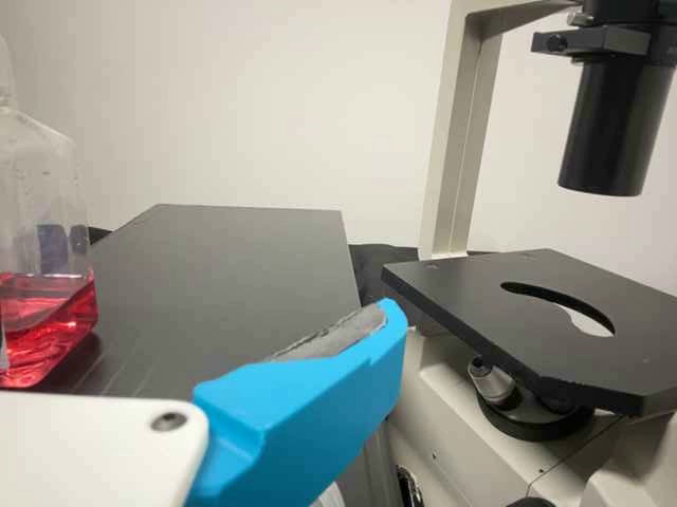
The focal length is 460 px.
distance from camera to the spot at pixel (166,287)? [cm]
35.8 centimetres

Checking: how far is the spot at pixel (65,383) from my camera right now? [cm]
23.8 centimetres

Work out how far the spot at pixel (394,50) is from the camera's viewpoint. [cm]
94.3 centimetres

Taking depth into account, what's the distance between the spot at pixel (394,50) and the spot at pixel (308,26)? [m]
0.179 metres

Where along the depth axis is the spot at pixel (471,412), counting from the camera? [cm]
33.3 centimetres

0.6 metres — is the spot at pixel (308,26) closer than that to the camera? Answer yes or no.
no

